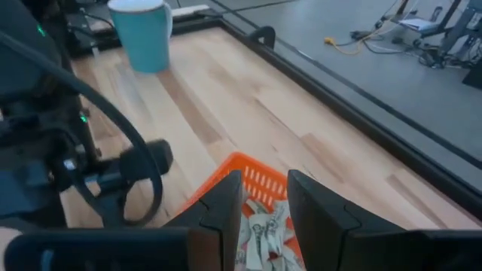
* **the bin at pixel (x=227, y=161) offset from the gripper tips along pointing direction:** 14.0 cm
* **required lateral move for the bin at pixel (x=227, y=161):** left
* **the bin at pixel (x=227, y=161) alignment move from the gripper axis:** left: 2.7 cm / down: 6.1 cm
